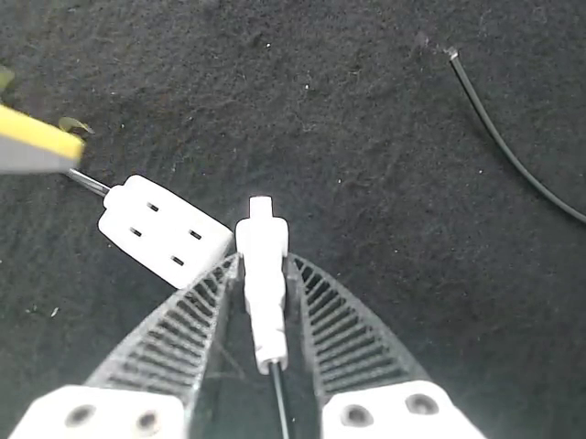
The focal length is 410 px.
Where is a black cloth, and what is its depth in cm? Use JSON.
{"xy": [328, 107], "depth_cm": 18.5}
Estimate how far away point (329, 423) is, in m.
0.074
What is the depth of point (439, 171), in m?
0.174
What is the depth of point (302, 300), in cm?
11.0
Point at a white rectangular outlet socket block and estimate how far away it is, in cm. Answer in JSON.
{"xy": [178, 241], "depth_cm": 16.3}
